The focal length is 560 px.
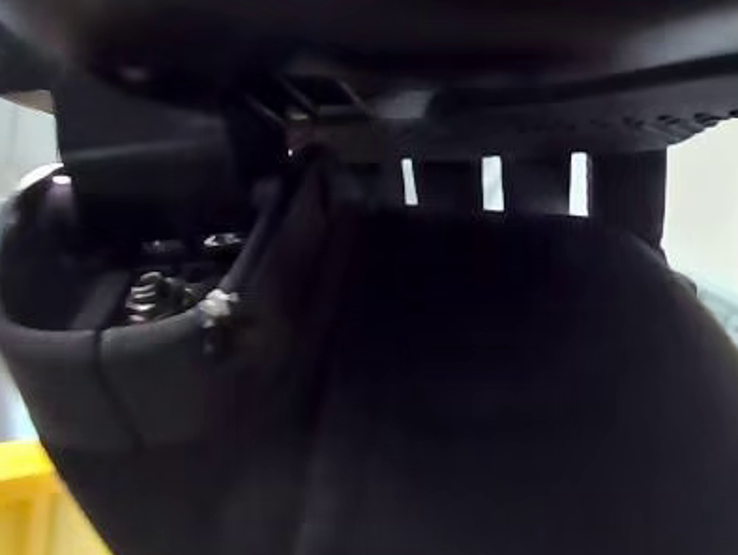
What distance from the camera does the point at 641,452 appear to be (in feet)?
0.217

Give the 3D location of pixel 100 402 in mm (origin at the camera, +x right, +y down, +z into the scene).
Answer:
(-30, 14, 68)

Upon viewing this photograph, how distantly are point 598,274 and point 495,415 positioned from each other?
34mm

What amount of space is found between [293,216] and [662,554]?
0.193 ft

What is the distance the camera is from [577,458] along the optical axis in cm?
6.6

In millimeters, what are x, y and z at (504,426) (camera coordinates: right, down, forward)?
(17, 19, 70)

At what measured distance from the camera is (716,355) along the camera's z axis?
7.8cm

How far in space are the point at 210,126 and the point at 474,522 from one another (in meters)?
0.054

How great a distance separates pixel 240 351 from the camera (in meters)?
0.066

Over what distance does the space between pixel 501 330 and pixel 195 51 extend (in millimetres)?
54

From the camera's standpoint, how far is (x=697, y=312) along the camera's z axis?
0.273ft

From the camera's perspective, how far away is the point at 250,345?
0.067 m

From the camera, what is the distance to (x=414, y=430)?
7.2cm

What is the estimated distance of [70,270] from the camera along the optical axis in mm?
74

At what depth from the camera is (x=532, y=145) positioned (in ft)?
0.276

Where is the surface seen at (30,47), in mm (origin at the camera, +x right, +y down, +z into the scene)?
(-39, -27, 70)
